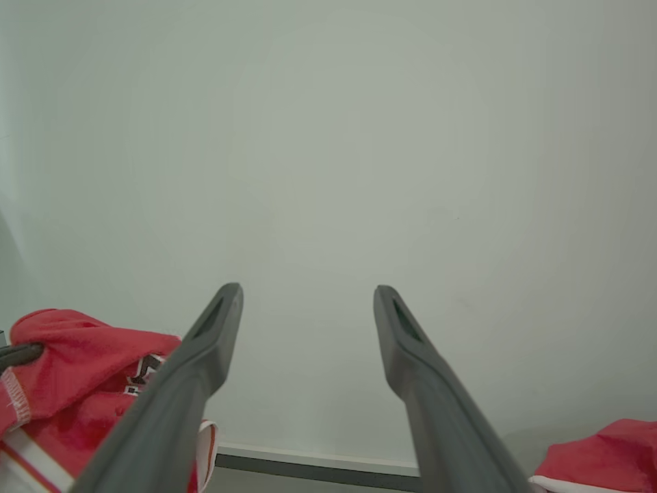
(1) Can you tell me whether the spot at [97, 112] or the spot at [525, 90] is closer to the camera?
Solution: The spot at [525, 90].
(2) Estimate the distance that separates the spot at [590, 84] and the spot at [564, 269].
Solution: Around 29.9 cm.
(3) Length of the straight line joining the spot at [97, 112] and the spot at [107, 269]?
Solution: 34.9 cm
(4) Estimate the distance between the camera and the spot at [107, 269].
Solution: 76.4 cm or so.
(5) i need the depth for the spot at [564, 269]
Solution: It's roughly 59.2 cm from the lens.
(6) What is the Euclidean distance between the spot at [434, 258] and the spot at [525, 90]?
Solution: It comes to 30.9 cm.
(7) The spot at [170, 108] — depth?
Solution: It's about 68.3 cm away.
